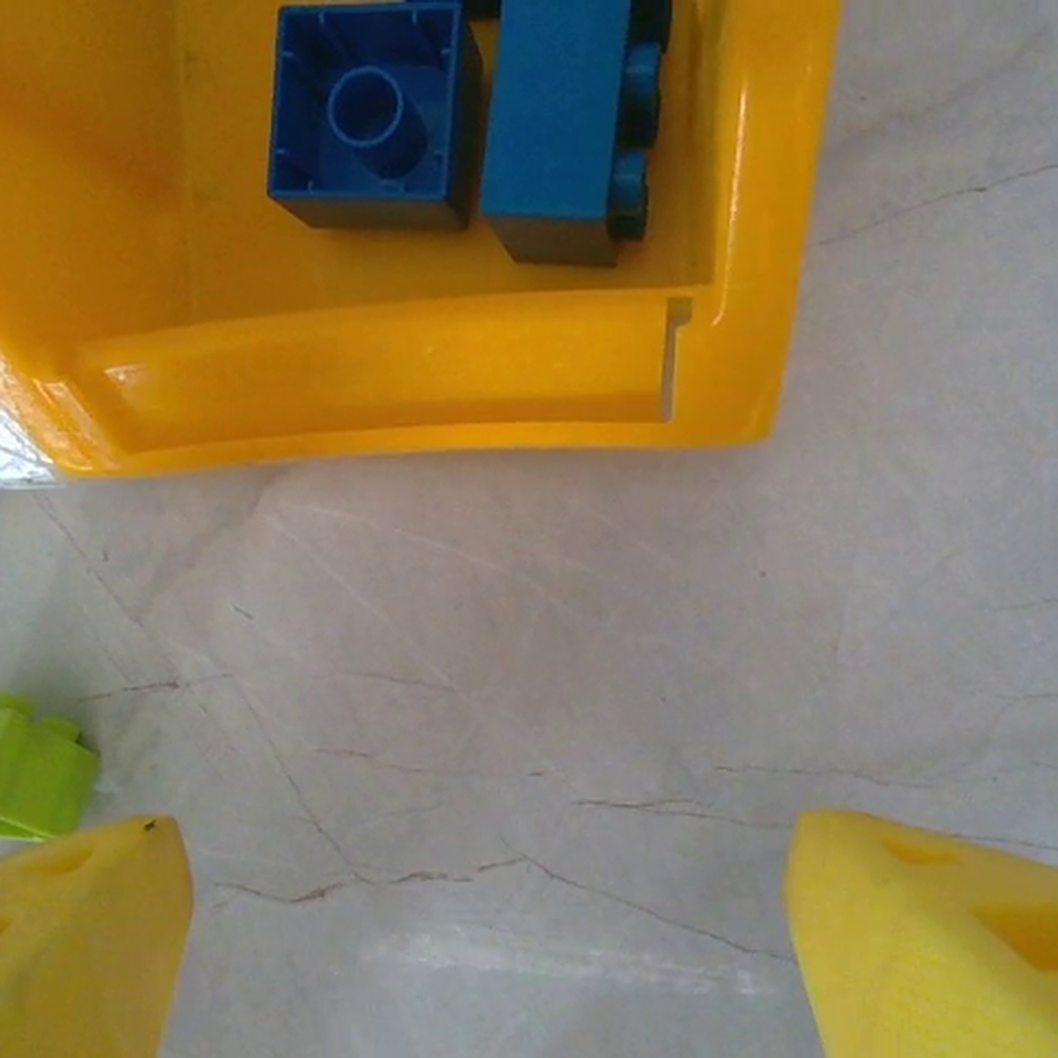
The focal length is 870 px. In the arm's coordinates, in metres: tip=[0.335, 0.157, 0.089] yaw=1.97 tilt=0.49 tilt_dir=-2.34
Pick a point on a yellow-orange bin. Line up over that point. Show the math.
Yellow-orange bin: at (437, 395)
Where the gripper would land: (563, 707)
Gap right in the picture ≈ -0.015 m
Gap up in the picture ≈ 0.055 m
Picture right, in the arm's axes = (cos(yaw), sin(yaw)) = (cos(1.97), sin(1.97)) = (-0.389, 0.921)
Picture up, in the arm's axes = (-sin(yaw), cos(yaw)) = (-0.921, -0.389)
Move = gap right * picture right + gap up * picture up = -0.015 * (-0.389, 0.921) + 0.055 * (-0.921, -0.389) = (-0.045, -0.035) m
Goal = tip + move = (0.335, 0.157) + (-0.045, -0.035) = (0.290, 0.122) m
Distance to move = sqrt((-0.045)^2 + (-0.035)^2) = 0.057 m
Lined up before moving (within 0.02 m)? 0.057 >= 0.02, so no
